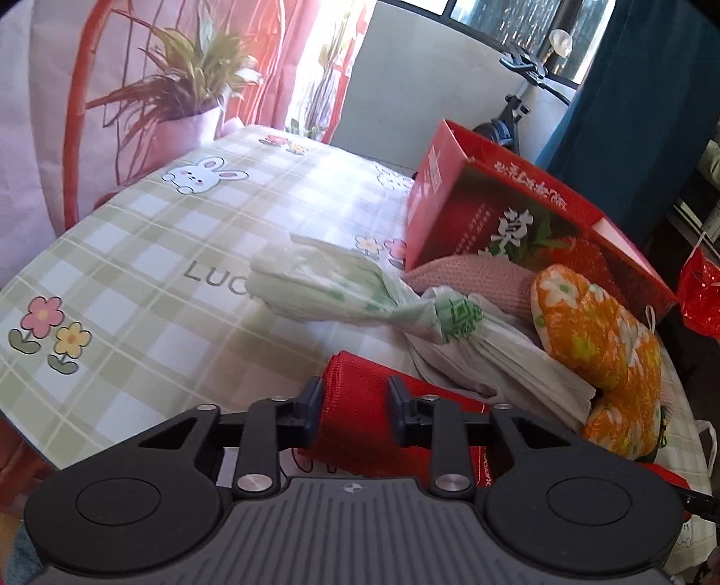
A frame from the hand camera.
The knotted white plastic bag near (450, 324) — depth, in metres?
0.183 m
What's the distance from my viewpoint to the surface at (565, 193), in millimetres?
413 mm
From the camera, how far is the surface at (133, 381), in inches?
6.7 in
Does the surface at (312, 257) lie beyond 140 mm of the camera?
yes
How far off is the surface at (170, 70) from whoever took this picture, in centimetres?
26.9 cm
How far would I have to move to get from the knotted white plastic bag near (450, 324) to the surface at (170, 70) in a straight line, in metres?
0.392 m
